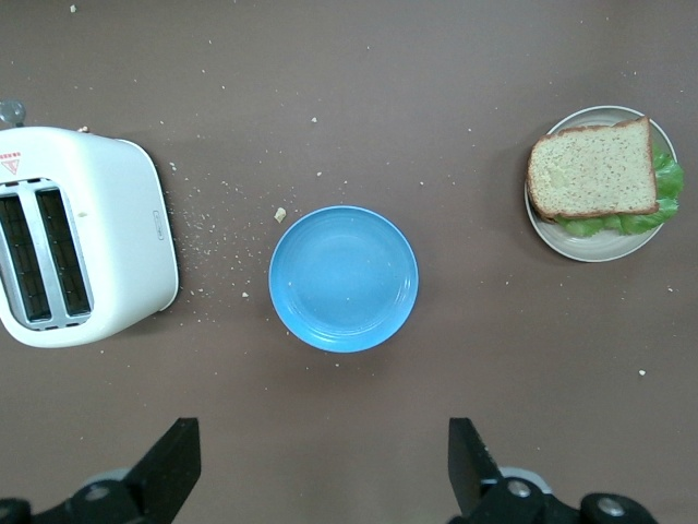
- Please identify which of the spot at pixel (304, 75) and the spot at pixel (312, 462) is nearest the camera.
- The spot at pixel (304, 75).
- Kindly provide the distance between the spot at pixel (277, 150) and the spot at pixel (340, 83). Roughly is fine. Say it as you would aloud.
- One hundred eighteen millimetres.
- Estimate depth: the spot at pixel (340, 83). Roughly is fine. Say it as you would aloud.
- Five hundred forty-one millimetres.
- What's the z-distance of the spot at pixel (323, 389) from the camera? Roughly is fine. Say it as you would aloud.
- Six hundred nine millimetres.
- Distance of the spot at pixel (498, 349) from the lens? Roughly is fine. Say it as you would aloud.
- Five hundred ninety-nine millimetres.
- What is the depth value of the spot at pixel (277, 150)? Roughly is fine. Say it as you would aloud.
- Five hundred fifty-five millimetres.
